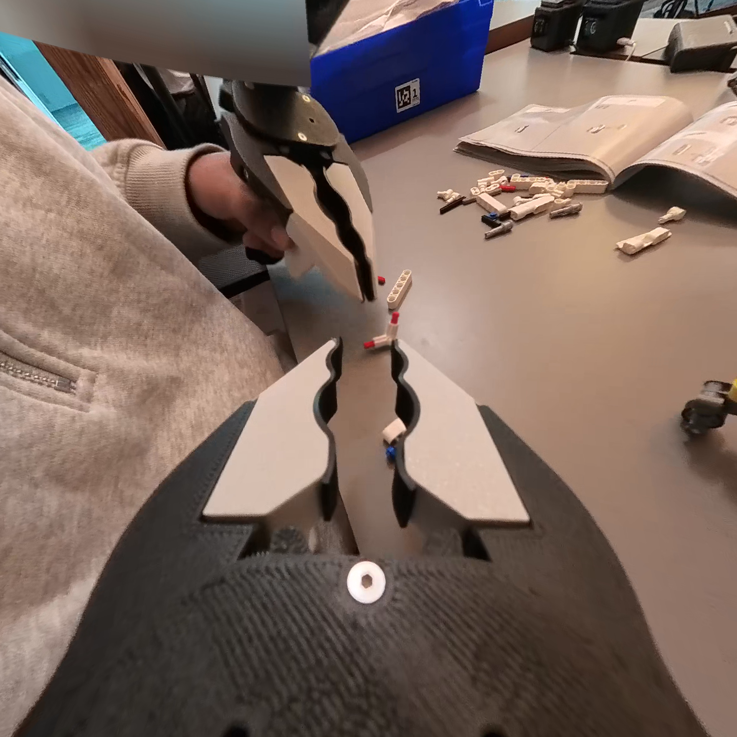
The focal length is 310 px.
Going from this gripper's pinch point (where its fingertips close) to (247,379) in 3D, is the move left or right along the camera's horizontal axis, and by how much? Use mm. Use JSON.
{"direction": "left", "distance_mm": 79}

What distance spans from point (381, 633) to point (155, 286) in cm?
21.4

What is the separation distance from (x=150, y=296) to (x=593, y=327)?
274mm

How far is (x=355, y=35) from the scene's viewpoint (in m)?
0.40

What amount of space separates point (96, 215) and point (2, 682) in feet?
0.63

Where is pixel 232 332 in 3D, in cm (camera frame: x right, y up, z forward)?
(-9.8, 2.6, 22.3)

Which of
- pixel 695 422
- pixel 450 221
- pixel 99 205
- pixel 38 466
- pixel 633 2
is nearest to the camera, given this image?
pixel 38 466

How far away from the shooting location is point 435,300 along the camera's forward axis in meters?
0.24

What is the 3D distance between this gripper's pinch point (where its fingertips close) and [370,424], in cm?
6.1

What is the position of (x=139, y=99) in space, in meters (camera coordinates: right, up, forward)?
(-1.107, 1.298, 1.492)

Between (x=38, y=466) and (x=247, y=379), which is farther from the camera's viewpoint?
(x=247, y=379)

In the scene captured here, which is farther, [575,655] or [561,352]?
[561,352]

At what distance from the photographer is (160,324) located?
0.18m

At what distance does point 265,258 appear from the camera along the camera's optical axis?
0.905ft

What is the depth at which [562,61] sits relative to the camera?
1.614 feet

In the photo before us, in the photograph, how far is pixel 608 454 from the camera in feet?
0.50

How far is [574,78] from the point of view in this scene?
1.458 ft

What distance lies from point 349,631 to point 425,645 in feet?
0.04

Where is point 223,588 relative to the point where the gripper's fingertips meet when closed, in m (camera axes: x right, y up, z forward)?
(-0.023, -0.049, -0.104)

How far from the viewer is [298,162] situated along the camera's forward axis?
8.29 inches

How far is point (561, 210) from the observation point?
26.5 cm

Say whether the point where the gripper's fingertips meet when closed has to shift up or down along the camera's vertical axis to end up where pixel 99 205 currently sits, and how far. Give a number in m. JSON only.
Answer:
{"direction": "up", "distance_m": 0.076}

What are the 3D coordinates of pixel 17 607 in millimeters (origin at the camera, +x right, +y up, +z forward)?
(-100, -68, 88)

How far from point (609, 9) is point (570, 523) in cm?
73.6

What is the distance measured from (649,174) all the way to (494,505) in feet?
1.22

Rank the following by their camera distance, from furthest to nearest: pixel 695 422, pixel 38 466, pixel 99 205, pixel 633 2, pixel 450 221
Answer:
pixel 633 2, pixel 450 221, pixel 99 205, pixel 695 422, pixel 38 466
